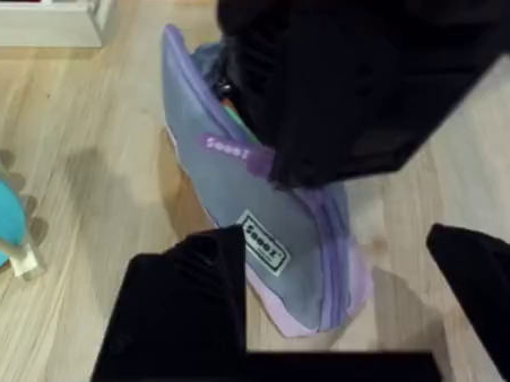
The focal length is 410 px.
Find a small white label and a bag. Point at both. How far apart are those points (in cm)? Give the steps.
Small white label: at (265, 246), depth ≈ 24.4 cm
Bag: at (308, 276), depth ≈ 22.7 cm
Gap in the image plane ≈ 2.7 cm
Depth gap = 24.4 − 22.7 = 1.7 cm
Total distance = √(gap in the image plane² + depth gap²) = √(2.7² + 1.7²) = 3.2 cm
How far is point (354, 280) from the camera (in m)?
0.247
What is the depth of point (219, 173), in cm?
24.9
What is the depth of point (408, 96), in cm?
9.9
